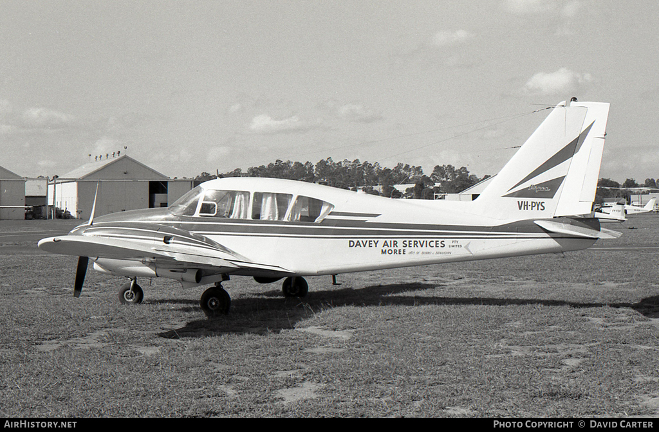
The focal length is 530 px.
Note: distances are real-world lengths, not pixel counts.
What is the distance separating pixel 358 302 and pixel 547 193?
13.3ft

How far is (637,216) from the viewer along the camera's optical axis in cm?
6850

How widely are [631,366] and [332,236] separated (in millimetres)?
5084

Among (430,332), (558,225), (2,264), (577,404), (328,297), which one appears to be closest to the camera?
(577,404)

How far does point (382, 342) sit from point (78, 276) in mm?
5461

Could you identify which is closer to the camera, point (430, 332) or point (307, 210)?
point (430, 332)

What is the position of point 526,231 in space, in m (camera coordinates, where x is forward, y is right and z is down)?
(9.30, 3.44, 0.26)

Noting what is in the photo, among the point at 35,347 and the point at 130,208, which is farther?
the point at 130,208

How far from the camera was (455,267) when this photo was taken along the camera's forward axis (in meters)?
16.4

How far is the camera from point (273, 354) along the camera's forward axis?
6.69 m

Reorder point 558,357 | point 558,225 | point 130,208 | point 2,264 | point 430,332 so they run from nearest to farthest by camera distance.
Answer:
point 558,357 → point 430,332 → point 558,225 → point 2,264 → point 130,208

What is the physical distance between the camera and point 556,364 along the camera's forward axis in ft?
20.3

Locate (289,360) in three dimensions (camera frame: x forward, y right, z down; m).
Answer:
(6.44, -0.48, 1.75)

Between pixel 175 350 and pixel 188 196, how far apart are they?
12.8 ft

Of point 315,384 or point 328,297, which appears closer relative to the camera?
point 315,384

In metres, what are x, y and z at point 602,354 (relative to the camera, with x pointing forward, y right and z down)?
(6.57, 3.37, 1.71)

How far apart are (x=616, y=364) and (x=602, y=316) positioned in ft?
9.61

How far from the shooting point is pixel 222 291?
9281 millimetres

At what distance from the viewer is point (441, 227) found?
9.45m

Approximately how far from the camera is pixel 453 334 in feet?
25.0

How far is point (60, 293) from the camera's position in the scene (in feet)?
38.1

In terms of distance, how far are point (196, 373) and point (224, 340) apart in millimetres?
1539

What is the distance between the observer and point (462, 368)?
6027 millimetres
